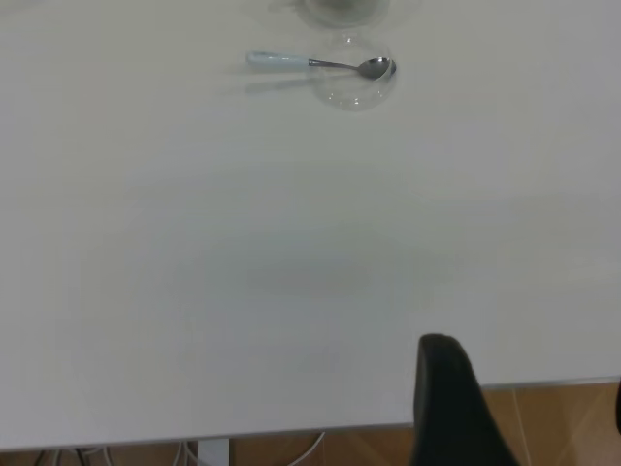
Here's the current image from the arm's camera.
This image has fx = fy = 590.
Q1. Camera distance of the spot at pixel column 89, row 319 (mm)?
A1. 484 mm

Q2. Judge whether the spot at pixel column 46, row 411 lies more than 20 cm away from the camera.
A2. yes

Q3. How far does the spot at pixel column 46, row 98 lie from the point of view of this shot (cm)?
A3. 57.9 cm

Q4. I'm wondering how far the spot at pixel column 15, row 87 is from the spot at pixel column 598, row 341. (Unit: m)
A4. 0.575 m

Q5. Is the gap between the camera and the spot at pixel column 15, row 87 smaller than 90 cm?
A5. yes

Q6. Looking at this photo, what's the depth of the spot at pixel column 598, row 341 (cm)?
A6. 47.2 cm

